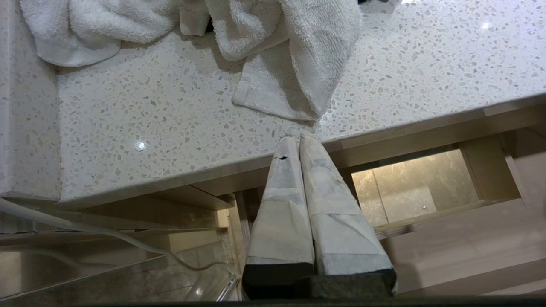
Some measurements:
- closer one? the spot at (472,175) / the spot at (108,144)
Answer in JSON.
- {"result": "spot at (108,144)"}
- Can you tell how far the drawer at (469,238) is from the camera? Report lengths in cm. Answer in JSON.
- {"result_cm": 74}
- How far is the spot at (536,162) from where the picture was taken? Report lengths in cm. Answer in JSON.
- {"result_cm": 78}
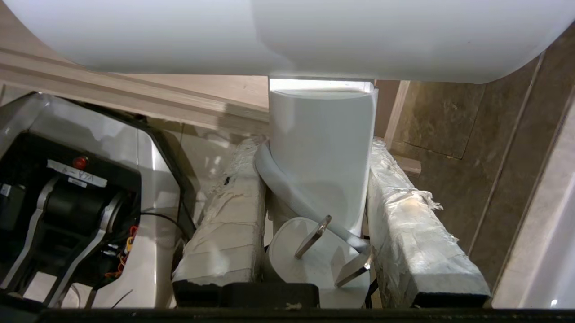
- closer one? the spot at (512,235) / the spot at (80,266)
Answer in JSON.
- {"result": "spot at (512,235)"}
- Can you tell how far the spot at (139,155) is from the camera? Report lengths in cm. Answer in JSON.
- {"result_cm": 64}
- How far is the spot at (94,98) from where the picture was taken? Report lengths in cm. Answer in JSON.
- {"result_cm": 41}
